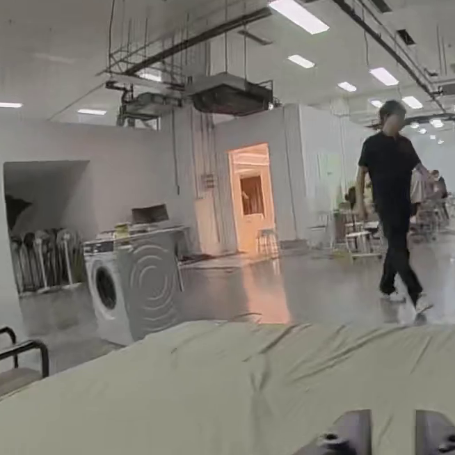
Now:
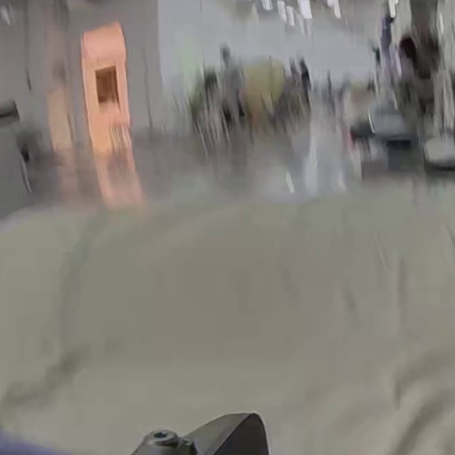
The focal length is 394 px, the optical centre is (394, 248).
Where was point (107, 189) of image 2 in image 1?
[252, 288]
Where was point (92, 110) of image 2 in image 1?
[239, 216]
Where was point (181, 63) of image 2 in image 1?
[323, 177]
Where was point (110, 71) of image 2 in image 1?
[255, 180]
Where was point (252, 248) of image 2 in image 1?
[439, 387]
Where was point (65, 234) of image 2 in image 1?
[239, 352]
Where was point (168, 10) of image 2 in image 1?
[309, 126]
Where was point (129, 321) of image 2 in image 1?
out of view
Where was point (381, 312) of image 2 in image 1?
out of view
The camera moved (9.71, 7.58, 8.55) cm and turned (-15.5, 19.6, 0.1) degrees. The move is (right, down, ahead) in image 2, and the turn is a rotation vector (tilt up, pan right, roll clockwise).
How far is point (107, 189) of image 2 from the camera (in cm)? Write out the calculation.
In image 1: (252, 288)
Lens distortion: too large to triangulate
Estimated depth ≈ 359.5 cm
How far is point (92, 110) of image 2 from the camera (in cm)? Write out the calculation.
In image 1: (239, 216)
Lens distortion: too large to triangulate
Estimated depth ≈ 571.9 cm
